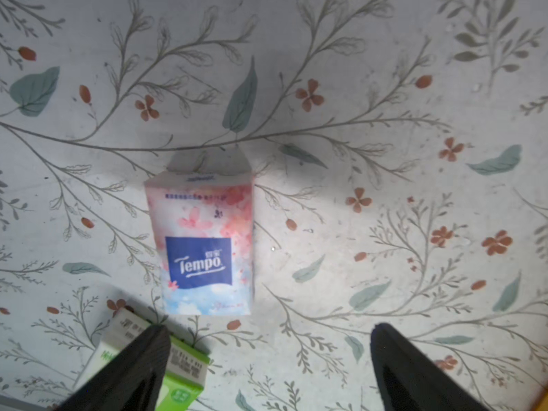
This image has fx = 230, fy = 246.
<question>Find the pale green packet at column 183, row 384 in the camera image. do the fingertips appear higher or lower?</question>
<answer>Higher</answer>
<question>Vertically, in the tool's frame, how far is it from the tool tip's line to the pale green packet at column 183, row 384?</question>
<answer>Down by 7.8 centimetres</answer>
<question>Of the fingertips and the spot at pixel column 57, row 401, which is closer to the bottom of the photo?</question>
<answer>The spot at pixel column 57, row 401</answer>
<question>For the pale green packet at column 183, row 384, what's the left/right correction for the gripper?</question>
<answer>Left by 5.4 centimetres</answer>
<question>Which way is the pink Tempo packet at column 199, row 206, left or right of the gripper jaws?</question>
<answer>Left</answer>
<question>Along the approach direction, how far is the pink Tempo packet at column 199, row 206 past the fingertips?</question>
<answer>3.4 centimetres</answer>
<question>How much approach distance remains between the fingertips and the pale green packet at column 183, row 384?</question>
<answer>2.3 centimetres</answer>
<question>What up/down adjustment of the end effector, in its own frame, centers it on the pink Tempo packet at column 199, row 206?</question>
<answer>Up by 3.9 centimetres</answer>
